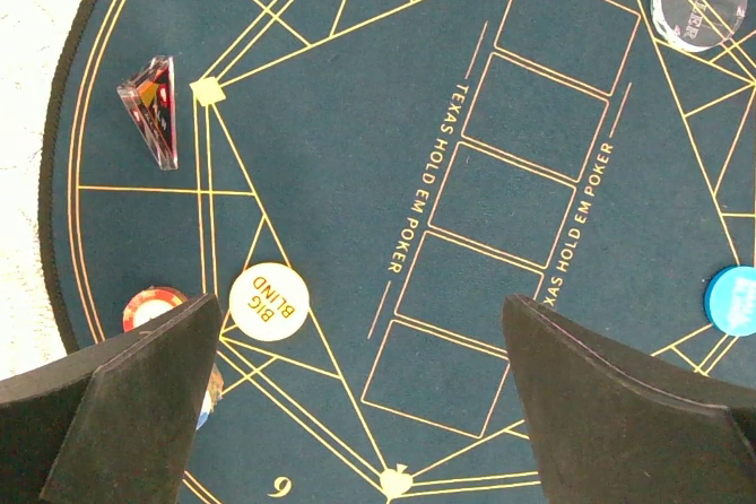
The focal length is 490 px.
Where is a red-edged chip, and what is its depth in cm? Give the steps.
Position in the image: (157, 300)
Opposite edges: (123, 317), (177, 289)
Span in the image = √((177 - 123)² + (317 - 289)²) = 61 px
Actual span ≈ 3.6 cm
Depth = focal length × actual span / span in the image = 490 × 3.6 / 61 = 28.9 cm
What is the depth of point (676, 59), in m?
0.333
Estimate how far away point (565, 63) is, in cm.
32.6
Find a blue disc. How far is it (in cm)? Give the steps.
Position in the image: (739, 295)
Opposite edges: (740, 267), (740, 336)
Span in the image = 336 - 267 = 69 px
Actual span ≈ 4.9 cm
Depth = focal length × actual span / span in the image = 490 × 4.9 / 69 = 34.8 cm
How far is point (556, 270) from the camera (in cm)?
33.3
